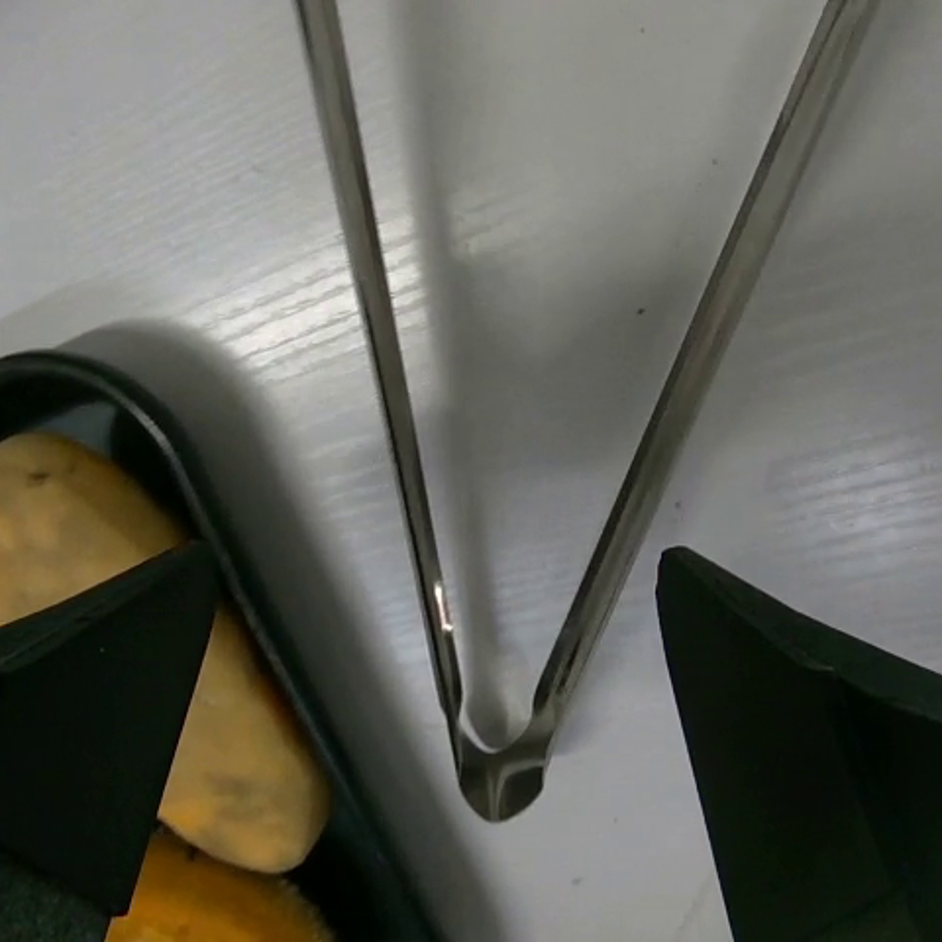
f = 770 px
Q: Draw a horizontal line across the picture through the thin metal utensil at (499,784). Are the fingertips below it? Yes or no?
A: No.
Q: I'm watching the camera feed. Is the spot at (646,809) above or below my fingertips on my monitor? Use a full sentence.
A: In the 2D image, the spot at (646,809) is below the fingertips.
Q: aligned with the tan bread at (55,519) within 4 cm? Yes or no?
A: No.
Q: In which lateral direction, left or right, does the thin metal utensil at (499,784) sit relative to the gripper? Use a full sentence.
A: To reach the thin metal utensil at (499,784), the hand has to go right.
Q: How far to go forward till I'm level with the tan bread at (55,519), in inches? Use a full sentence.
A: Looking down the gripper's axis, the fingertips are behind the tan bread at (55,519) by 0.7 in.
